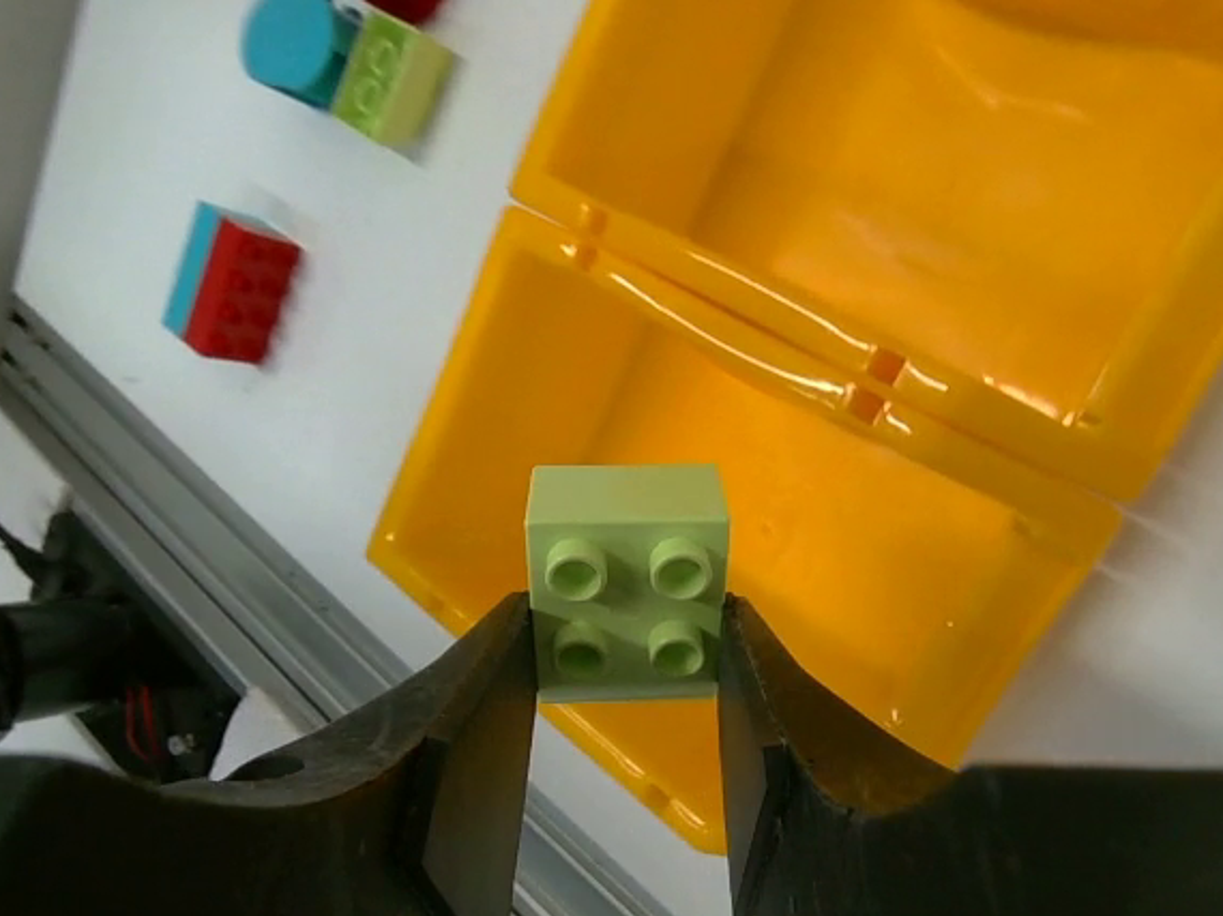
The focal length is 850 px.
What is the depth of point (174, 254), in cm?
45.7
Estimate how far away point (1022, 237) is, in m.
0.24
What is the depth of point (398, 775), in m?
0.07
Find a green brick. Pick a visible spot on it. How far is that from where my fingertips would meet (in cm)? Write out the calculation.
Where the fingertips would meet: at (627, 617), depth ≈ 14.9 cm
Green brick: at (625, 537), depth ≈ 12.8 cm
Forward = object depth − fingertip depth = 12.8 − 14.9 = -2.1 cm
Right of the fingertips ≈ 0.1 cm
Down from the fingertips ≈ -1.5 cm
Total distance = √(forward² + right² + down²) = √((-2.1)² + 0.1² + (-1.5)²) = 2.6 cm
